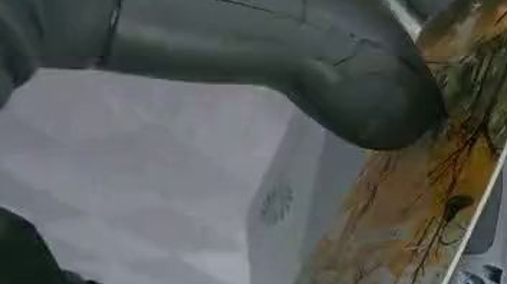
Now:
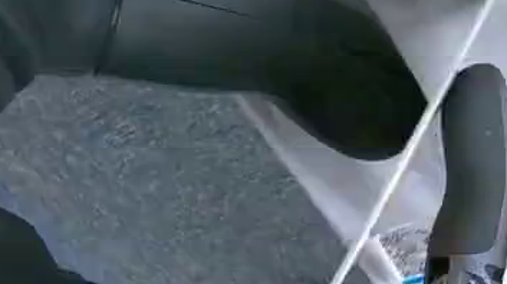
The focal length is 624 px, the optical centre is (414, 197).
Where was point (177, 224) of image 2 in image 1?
out of view
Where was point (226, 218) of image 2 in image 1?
out of view
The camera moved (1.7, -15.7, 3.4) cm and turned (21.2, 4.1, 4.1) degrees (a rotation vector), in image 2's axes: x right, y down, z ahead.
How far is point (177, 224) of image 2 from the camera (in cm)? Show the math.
Same point in image 1: out of view, so can't triangulate
Depth ≈ 129.6 cm
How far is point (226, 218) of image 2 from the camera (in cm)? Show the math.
Same point in image 1: out of view, so can't triangulate
Depth ≈ 128.2 cm
